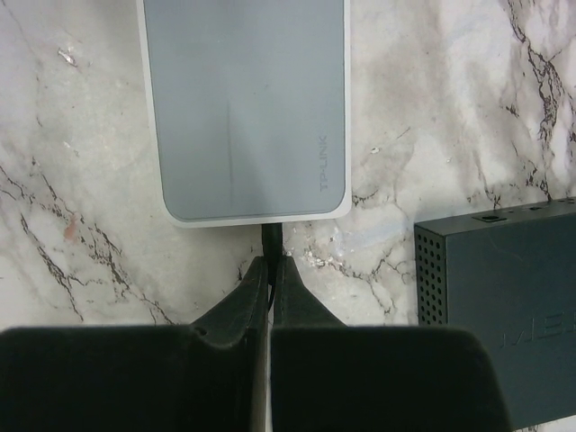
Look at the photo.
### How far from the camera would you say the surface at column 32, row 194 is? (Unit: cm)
13.4 cm

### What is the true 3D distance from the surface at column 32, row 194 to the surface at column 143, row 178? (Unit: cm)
4.2 cm

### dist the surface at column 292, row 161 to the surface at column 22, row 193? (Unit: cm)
10.4 cm

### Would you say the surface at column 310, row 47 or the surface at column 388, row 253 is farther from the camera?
The surface at column 388, row 253

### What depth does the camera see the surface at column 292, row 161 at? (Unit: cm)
12.6 cm

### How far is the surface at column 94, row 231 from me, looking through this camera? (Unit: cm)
14.0 cm

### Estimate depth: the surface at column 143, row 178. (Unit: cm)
13.9 cm

